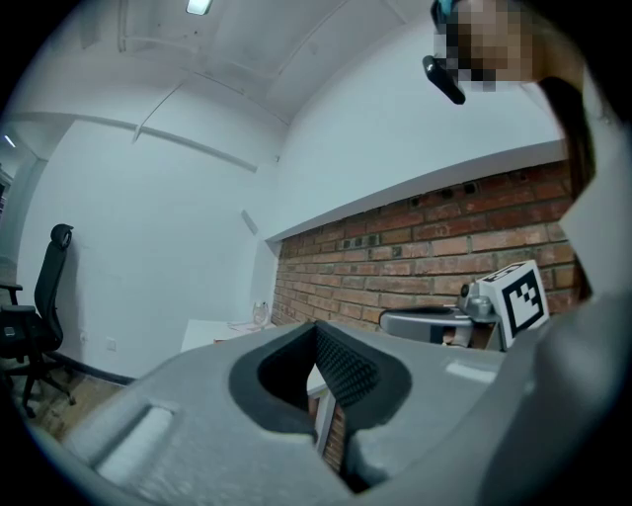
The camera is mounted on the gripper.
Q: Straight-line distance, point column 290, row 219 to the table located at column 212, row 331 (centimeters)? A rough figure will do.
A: 82cm
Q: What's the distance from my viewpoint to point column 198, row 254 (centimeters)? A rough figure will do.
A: 99cm
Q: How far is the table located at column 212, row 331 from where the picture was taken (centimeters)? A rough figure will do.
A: 71cm
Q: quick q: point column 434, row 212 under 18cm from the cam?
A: no
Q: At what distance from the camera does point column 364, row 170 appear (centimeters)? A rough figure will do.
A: 50cm
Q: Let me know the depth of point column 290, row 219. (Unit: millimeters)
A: 880mm
